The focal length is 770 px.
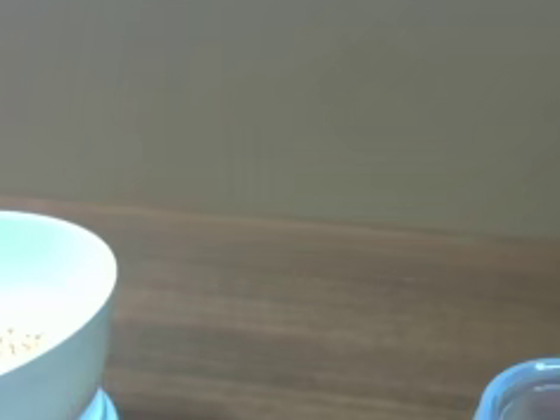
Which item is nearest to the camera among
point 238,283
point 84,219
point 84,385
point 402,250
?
point 84,385

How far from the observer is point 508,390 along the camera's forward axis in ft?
1.00

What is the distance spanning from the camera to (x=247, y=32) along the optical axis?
608 millimetres

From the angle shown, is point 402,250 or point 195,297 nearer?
point 195,297

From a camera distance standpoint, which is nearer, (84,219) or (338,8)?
(338,8)

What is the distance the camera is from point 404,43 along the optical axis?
1.889 feet

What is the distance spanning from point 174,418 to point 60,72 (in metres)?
0.35

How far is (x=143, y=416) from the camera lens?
421 millimetres

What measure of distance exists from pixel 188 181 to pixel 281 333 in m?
0.22

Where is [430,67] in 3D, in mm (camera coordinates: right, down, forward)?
(115, -107, 577)

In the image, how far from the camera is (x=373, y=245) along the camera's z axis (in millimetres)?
602

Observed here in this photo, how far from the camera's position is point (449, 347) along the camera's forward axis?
1.522 feet

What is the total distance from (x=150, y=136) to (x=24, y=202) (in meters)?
0.13

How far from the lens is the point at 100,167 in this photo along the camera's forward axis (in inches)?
27.12

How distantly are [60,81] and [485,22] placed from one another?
1.124 feet

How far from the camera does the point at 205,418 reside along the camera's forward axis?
0.41 m

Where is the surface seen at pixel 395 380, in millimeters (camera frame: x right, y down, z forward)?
(66, 98, 435)

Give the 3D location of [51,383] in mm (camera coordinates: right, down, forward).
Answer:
(-82, 65, 304)

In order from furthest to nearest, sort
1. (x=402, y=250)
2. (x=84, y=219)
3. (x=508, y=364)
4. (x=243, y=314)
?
(x=84, y=219) > (x=402, y=250) > (x=243, y=314) > (x=508, y=364)

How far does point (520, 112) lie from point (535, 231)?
0.10 m

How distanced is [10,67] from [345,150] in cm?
27.7

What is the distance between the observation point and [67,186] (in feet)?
2.31
